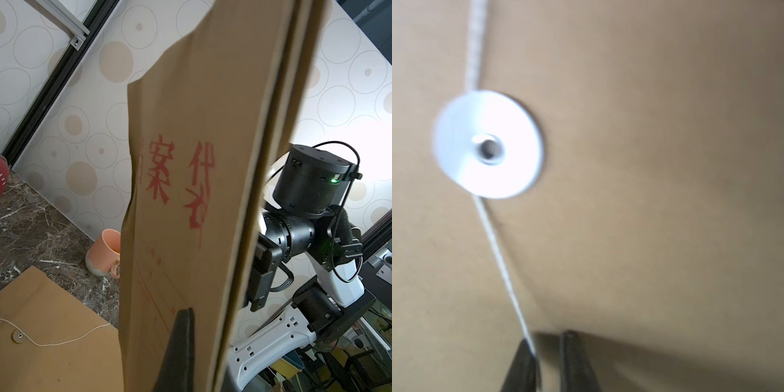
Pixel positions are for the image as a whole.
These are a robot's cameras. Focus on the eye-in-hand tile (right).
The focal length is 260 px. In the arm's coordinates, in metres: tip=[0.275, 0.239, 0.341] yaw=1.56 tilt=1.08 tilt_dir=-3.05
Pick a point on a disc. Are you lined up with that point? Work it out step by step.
Disc: pixel (489, 144)
Where the gripper would land, going straight down: (551, 349)
Error right in the picture ≈ -0.004 m
Error up in the picture ≈ 0.037 m
Picture right, in the arm's axes = (cos(yaw), sin(yaw)) = (cos(1.56), sin(1.56)) = (0.011, 1.000)
Picture up, in the arm's axes = (-sin(yaw), cos(yaw)) = (-1.000, 0.011)
Move = error right × picture right + error up × picture up = -0.004 × (0.011, 1.000) + 0.037 × (-1.000, 0.011) = (-0.037, -0.004) m
New position = tip + move = (0.275, 0.239) + (-0.037, -0.004) = (0.238, 0.235) m
Length of the move = √((-0.037)² + (-0.004)²) = 0.037 m
Lined up (within 0.02 m)? 0.037 ≥ 0.02, so no
